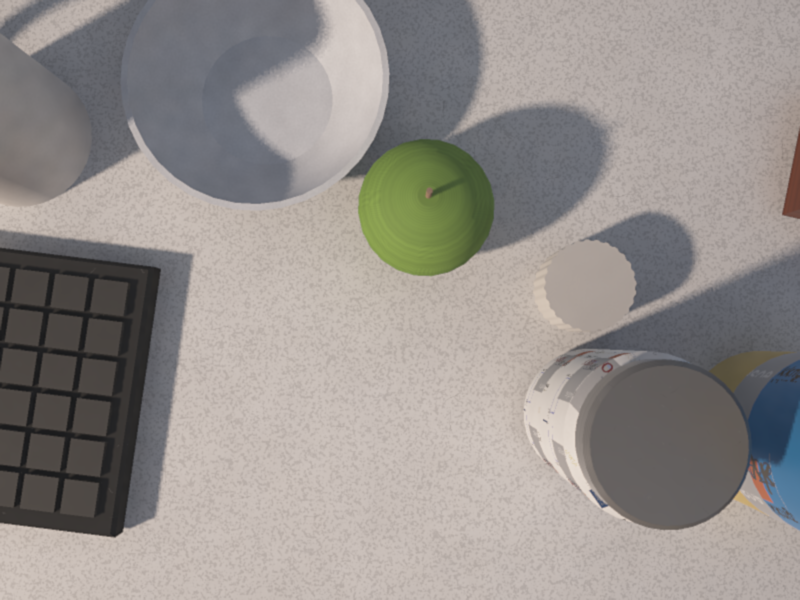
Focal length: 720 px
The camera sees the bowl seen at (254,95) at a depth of 36 centimetres.
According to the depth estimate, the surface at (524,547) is 35 centimetres from the camera.
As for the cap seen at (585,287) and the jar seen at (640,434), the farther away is the cap.
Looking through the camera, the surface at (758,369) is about 31 centimetres away.
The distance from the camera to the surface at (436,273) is 33 centimetres.
